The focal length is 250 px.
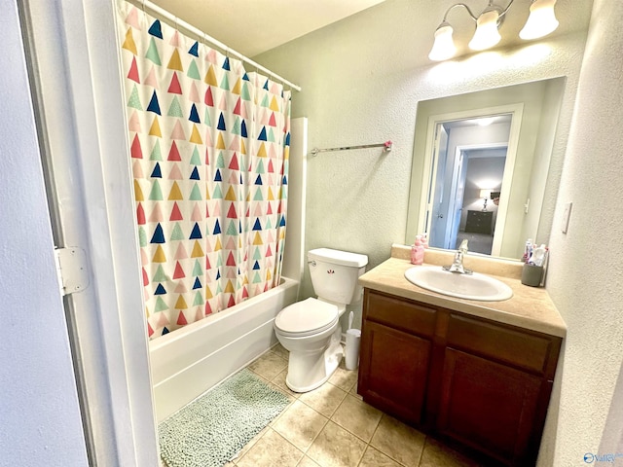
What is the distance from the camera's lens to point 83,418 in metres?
0.51

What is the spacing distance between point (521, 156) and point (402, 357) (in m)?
1.18

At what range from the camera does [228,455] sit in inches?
45.3

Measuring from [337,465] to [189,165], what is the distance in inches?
65.1

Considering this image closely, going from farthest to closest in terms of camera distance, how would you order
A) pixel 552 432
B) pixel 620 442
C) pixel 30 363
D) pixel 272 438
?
pixel 272 438 → pixel 552 432 → pixel 620 442 → pixel 30 363

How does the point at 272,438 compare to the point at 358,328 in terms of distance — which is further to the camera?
the point at 358,328

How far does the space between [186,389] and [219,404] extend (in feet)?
0.67

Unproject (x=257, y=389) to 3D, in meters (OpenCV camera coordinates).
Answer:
(-0.33, 0.96, 1.54)

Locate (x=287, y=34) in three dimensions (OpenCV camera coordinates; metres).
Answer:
(-0.18, -1.47, 1.85)

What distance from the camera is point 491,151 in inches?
52.8

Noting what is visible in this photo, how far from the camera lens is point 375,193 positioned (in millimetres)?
1724

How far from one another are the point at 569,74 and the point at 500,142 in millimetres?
350

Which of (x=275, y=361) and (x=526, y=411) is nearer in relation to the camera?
(x=526, y=411)

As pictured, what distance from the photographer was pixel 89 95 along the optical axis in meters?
0.45

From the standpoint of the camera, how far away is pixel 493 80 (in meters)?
1.30

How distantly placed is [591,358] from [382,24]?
1884 mm

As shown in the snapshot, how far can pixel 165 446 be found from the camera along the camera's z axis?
3.89ft

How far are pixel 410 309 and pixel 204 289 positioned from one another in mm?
1194

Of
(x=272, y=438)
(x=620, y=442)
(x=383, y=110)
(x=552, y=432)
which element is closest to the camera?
(x=620, y=442)

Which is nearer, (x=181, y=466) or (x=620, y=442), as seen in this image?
(x=620, y=442)

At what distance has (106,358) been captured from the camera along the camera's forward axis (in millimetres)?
510

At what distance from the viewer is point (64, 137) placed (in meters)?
0.43

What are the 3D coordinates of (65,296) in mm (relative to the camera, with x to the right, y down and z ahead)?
(-445, 114, 455)
